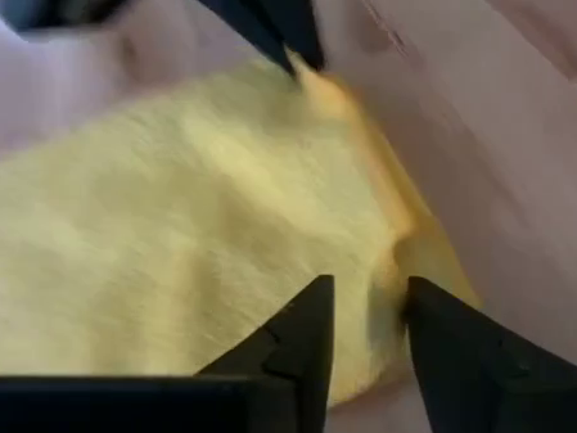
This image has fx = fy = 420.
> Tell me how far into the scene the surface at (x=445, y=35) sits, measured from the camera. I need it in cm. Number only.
16.1
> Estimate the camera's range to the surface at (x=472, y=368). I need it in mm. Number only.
65
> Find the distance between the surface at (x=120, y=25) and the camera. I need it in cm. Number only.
25.7
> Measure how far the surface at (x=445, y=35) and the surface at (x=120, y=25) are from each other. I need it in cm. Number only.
19.1
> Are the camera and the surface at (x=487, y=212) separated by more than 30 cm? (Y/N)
N.
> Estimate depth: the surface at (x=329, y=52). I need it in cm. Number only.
18.2
